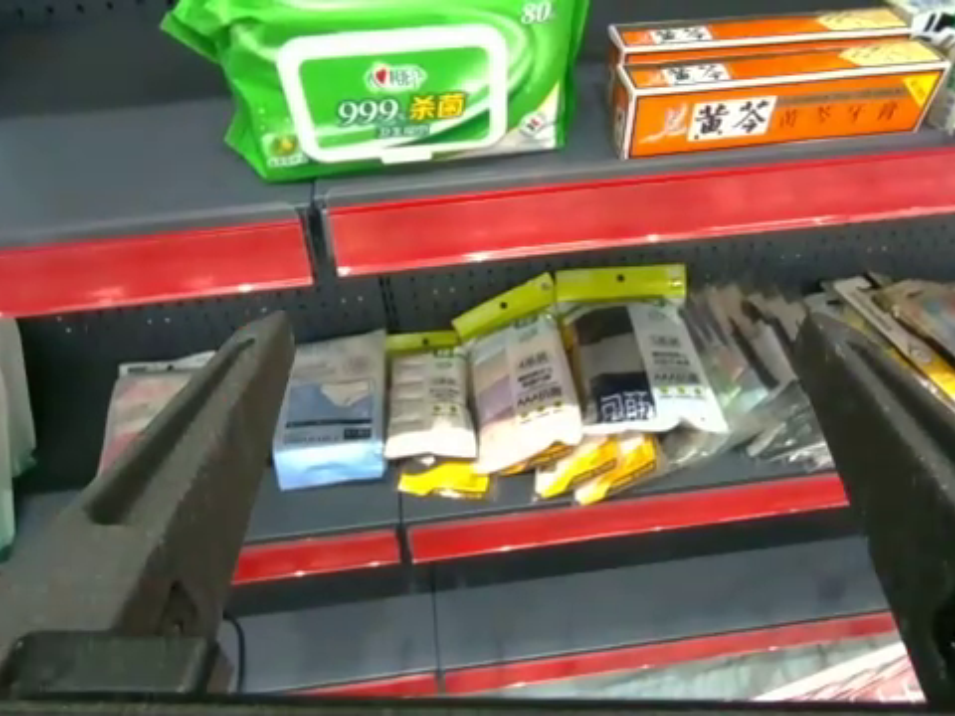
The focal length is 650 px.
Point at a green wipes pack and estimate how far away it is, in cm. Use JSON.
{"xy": [377, 82], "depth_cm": 33.4}
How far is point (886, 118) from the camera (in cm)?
39.0
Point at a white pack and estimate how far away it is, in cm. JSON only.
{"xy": [428, 416], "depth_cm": 71.3}
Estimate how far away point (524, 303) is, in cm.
77.1
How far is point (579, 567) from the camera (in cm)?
101.4
